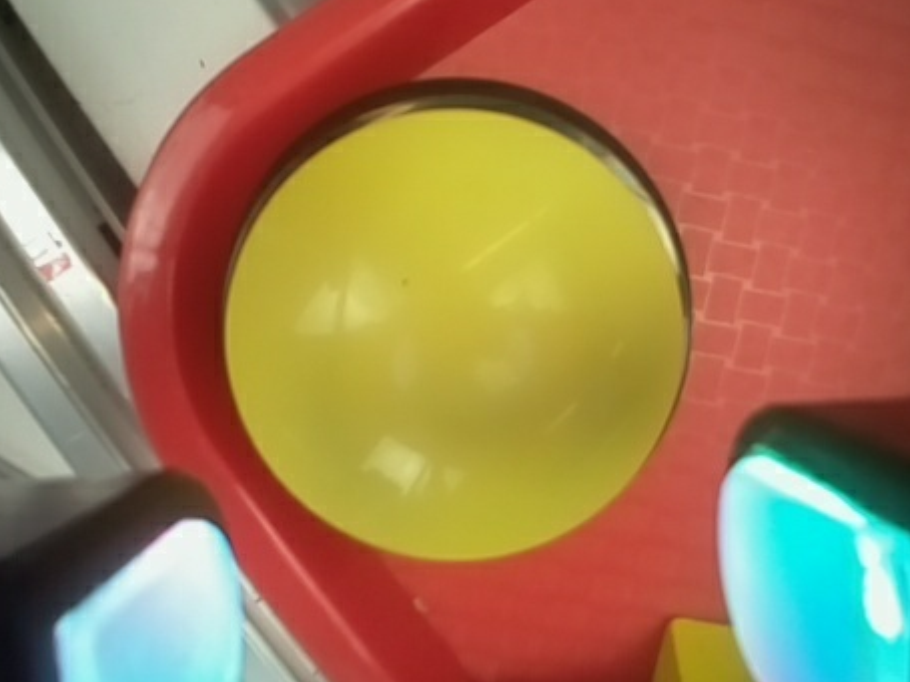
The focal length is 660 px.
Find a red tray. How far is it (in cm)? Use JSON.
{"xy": [854, 9], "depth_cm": 12.8}
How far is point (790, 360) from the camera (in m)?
0.13
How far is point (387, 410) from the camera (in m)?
0.10
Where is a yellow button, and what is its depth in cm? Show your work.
Position in the image: (460, 303)
Opposite edges: (225, 332), (688, 332)
Size in the image = 688 − 225 = 463 px
Actual size ≈ 6.8 cm
Depth = focal length × actual size / size in the image = 660 × 6.8 / 463 = 9.7 cm
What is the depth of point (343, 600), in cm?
12.5
